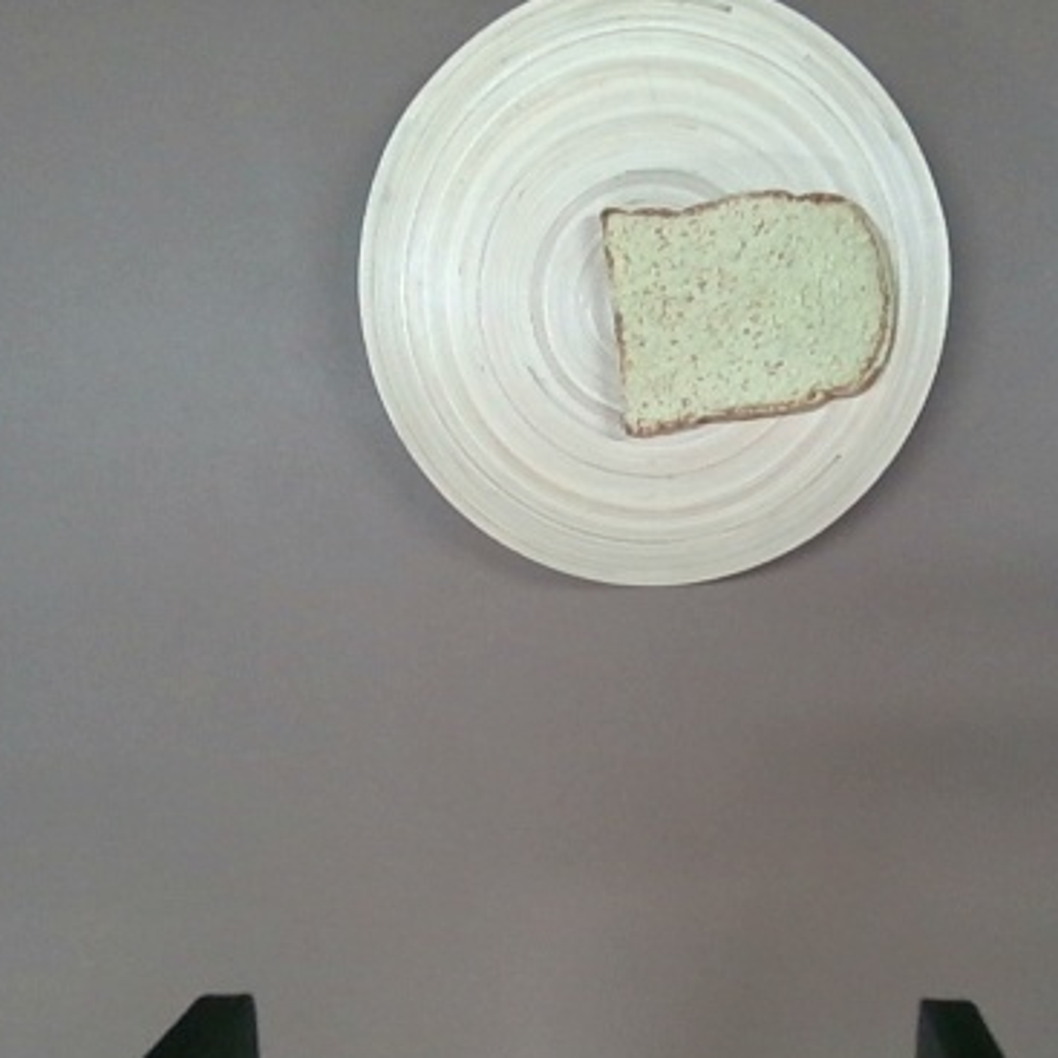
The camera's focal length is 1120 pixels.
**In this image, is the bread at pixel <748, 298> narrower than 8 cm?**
no

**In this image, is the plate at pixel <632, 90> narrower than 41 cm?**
yes

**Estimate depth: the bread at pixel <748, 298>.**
around 57.6 cm

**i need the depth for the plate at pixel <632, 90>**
around 57.3 cm

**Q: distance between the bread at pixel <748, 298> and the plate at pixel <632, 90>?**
around 12.2 cm

